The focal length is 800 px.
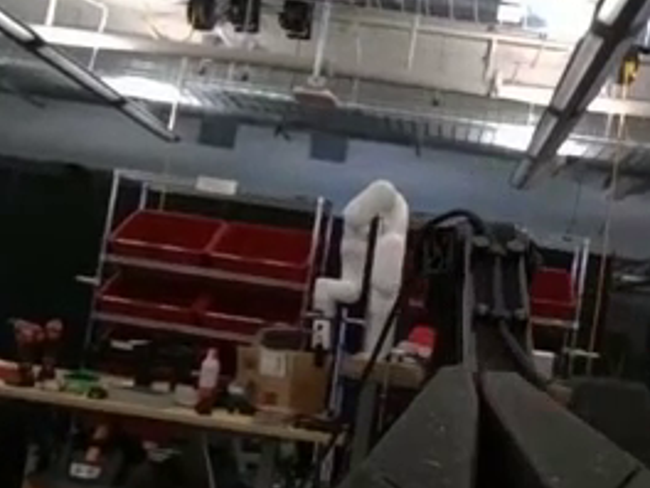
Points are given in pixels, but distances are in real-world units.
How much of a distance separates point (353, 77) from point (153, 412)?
2616 millimetres

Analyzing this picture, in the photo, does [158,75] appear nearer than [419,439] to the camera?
No

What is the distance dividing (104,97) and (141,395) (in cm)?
267.7

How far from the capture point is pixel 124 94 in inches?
201.78

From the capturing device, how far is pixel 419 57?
15.252 feet

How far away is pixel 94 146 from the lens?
5291 millimetres

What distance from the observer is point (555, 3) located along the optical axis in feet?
11.548

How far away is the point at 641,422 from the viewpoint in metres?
3.157

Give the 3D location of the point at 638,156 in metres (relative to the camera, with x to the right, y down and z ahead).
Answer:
(1.982, -0.555, 4.865)

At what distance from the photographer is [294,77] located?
16.029ft

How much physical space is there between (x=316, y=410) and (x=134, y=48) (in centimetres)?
276.2

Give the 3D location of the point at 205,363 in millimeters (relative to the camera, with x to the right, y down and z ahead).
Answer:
(-464, 474, 3215)

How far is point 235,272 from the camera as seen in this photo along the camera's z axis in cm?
420.3

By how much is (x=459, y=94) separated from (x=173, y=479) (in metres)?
2.766

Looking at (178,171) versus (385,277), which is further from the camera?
(178,171)

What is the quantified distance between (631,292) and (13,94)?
4.139 metres

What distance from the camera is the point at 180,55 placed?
478.7 centimetres

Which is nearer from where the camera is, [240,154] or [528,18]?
[528,18]

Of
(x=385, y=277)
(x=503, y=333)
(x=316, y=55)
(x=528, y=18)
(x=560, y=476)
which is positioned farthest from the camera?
(x=316, y=55)

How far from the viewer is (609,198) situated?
16.309 ft

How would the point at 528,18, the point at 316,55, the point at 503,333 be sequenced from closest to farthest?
the point at 503,333, the point at 528,18, the point at 316,55

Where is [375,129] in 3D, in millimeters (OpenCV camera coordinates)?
(330, -723, 5074)

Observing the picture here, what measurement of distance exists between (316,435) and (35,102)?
3582 mm
